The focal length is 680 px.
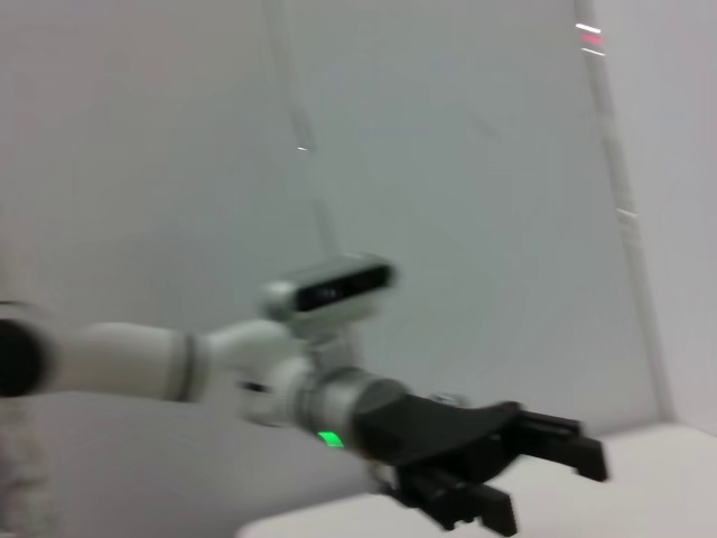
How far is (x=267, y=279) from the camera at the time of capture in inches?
31.92

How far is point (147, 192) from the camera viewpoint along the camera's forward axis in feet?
2.559

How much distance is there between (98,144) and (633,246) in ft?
2.161

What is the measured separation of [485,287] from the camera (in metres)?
0.853

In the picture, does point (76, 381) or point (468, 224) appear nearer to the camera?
point (76, 381)

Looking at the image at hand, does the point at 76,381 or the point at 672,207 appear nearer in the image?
the point at 76,381

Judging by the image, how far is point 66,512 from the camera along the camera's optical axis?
80.4 cm

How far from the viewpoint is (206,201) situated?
2.594 ft

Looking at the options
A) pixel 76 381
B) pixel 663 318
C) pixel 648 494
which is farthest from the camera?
pixel 663 318

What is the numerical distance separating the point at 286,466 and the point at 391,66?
0.500m

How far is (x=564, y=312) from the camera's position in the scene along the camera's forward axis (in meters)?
0.878

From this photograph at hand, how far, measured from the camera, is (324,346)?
1.744 feet

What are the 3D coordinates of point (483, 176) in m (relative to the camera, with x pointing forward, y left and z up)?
(0.836, -0.145, 0.116)

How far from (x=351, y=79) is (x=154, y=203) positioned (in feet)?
0.887

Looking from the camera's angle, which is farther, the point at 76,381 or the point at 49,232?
the point at 49,232

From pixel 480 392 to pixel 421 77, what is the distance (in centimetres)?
39.8

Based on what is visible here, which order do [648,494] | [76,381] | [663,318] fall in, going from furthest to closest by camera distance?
[663,318], [648,494], [76,381]

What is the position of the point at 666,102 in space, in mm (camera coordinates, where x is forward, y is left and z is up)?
(752, -329, 185)

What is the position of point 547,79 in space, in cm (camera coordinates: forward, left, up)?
(83.7, -22.2, 23.5)

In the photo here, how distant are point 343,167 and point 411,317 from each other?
0.203m

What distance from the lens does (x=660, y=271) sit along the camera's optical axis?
84.7cm

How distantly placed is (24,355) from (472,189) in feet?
1.772

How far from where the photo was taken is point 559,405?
891mm
